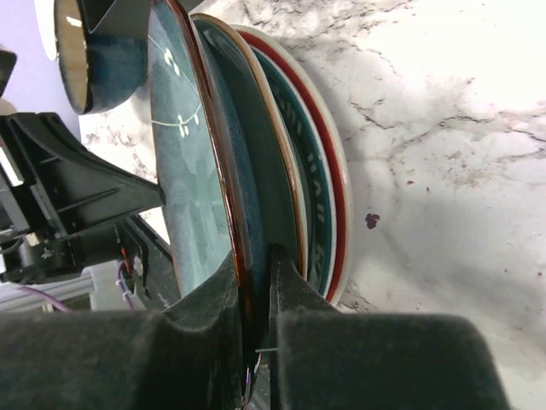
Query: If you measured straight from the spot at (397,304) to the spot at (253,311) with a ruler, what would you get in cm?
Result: 9.9cm
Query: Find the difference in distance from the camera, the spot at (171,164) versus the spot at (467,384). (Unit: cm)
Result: 22.4cm
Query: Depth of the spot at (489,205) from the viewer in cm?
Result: 13.4cm
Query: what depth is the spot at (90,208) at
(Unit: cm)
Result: 25.6cm
